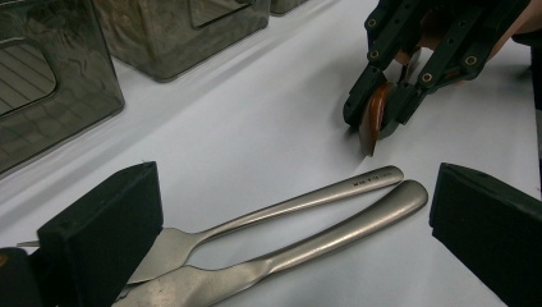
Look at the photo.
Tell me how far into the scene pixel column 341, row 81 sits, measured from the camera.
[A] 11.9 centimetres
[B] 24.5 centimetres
B
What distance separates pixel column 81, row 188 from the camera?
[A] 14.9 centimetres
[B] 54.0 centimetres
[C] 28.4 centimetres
A
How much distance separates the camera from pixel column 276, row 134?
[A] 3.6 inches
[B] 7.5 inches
B
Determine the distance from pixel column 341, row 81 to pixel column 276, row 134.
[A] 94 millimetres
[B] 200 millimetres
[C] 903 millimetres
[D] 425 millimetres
A
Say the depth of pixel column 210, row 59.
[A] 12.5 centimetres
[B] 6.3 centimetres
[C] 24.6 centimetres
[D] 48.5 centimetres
C
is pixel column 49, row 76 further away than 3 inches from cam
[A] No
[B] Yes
B
